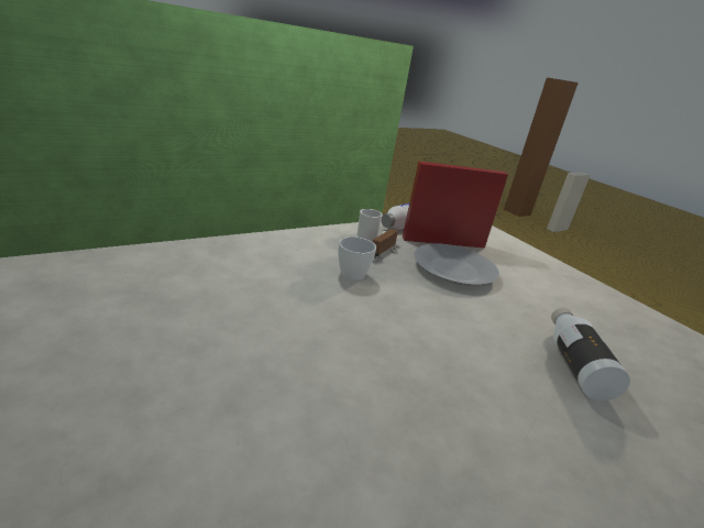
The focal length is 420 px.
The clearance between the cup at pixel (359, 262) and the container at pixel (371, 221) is 0.119 meters.
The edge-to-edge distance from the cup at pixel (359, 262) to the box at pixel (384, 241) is 0.067 meters.
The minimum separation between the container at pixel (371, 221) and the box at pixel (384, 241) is 0.022 meters.
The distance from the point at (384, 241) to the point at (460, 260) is 0.159 meters.
